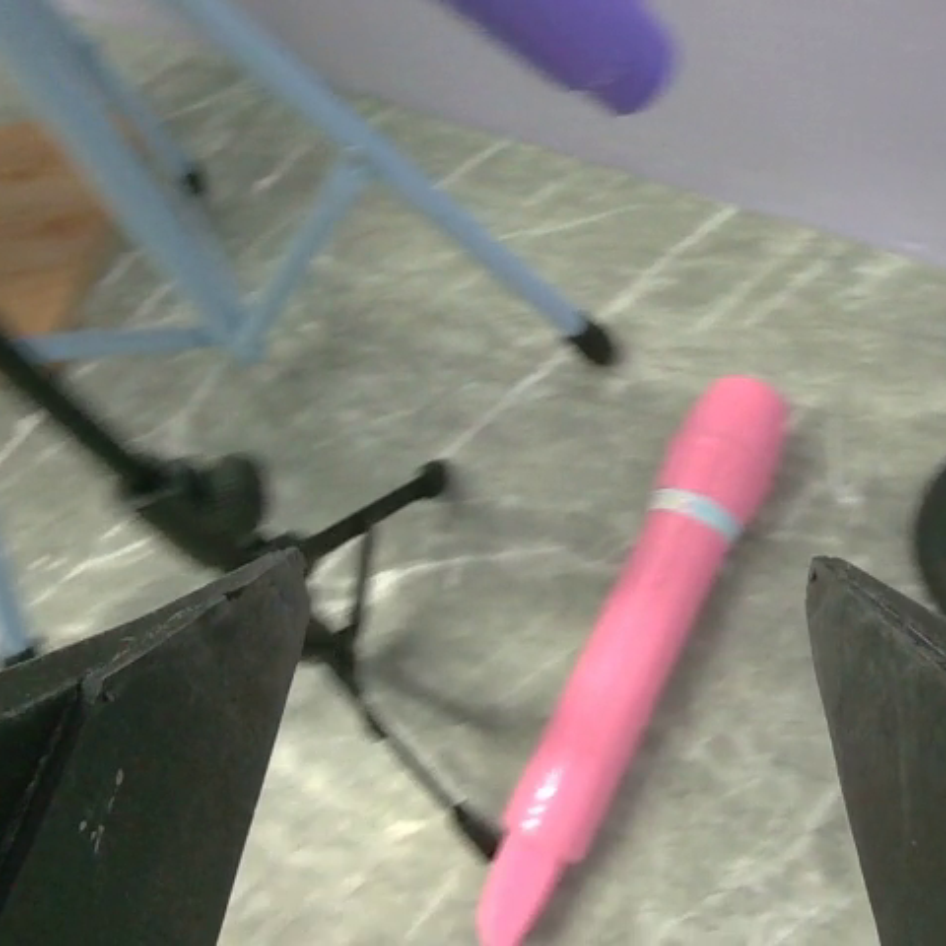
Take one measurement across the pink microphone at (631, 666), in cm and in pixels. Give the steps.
Actual span ≈ 3.2 cm
Edges: (586, 647), (665, 682)
Apparent span = sqrt((665 - 586)^2 + (682 - 647)^2) = 86 px
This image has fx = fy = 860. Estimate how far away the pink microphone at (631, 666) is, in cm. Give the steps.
Distance from the camera = focal length * actual span / apparent span = 860 * 3.2 / 86 = 32.0 cm
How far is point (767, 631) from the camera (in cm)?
34.8
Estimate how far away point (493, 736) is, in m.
0.34
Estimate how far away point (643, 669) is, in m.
0.32
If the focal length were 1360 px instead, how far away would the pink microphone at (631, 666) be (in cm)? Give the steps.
Distance from the camera = focal length * actual span / apparent span = 1360 * 3.2 / 86 = 50.6 cm
